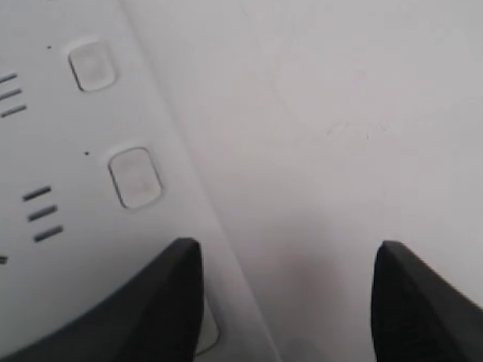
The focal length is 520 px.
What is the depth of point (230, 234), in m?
0.160
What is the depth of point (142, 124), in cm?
14.6
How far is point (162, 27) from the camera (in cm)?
19.3
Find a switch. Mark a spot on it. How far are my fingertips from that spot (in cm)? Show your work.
Where the fingertips would meet: at (288, 305), depth ≈ 12.0 cm
Switch: at (132, 170), depth ≈ 14.0 cm
Ahead = object depth - fingertip depth = 14.0 - 12.0 = 2.0 cm
Right of the fingertips ≈ -4.1 cm
Down from the fingertips ≈ -3.1 cm
Distance = sqrt(ahead^2 + right^2 + down^2) = sqrt(2.0^2 + (-4.1)^2 + (-3.1)^2) = 5.5 cm
